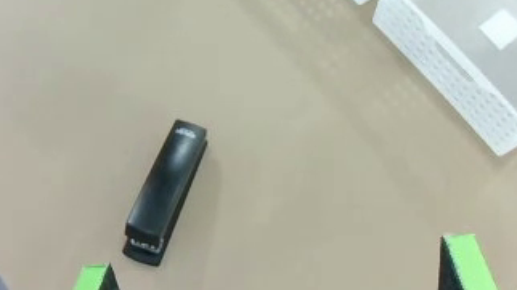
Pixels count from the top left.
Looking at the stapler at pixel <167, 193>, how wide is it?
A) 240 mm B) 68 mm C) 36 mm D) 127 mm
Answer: C
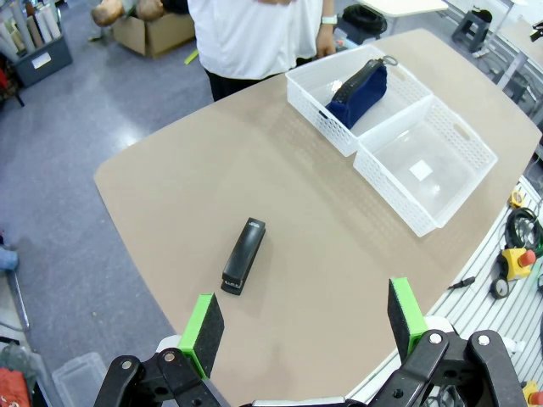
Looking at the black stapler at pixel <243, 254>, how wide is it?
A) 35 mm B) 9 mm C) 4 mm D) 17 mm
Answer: A
